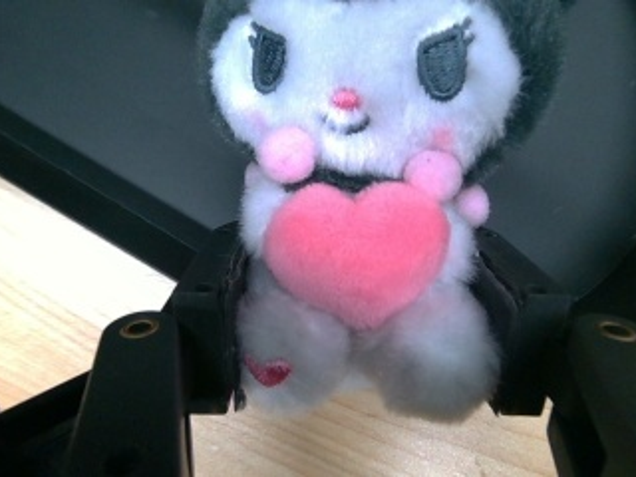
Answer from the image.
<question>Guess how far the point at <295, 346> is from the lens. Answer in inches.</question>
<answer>Its depth is about 3.1 inches.</answer>
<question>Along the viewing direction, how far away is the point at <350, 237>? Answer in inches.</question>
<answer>The point at <350, 237> sits about 2.9 inches away.</answer>
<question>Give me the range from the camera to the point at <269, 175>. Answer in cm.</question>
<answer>Estimated at 8.0 centimetres.</answer>
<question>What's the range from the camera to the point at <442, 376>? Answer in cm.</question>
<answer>Estimated at 7.5 centimetres.</answer>
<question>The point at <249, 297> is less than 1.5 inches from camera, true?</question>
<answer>Nope.</answer>
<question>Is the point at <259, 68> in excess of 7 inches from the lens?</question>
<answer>Nope.</answer>
